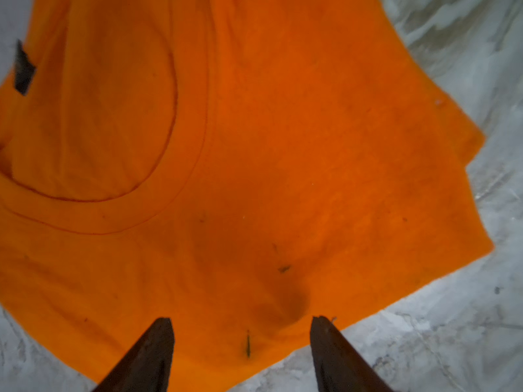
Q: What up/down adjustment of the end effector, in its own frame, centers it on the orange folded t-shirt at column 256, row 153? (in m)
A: up by 0.062 meters
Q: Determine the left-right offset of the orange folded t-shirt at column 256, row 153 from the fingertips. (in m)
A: right by 0.005 meters
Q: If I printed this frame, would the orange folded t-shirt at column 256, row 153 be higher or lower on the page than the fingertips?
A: higher
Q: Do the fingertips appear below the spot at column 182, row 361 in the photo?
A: no
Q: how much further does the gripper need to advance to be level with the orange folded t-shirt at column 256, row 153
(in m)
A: 0.032 meters
